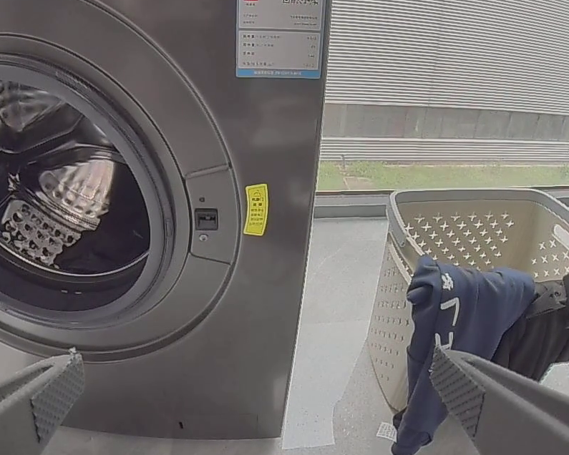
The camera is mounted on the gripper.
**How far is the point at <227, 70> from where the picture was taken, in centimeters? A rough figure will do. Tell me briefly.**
From where the picture was taken, the point at <227, 70> is about 26 cm away.

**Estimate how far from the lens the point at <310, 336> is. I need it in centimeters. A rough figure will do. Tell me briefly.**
From the lens, the point at <310, 336> is about 83 cm away.

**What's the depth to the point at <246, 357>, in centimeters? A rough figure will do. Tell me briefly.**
The point at <246, 357> has a depth from the camera of 46 cm.

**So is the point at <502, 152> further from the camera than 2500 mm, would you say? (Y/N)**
N

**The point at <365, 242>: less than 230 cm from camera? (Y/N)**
Y

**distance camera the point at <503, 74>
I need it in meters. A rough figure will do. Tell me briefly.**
The estimated depth of the point at <503, 74> from the camera is 1.11 m.

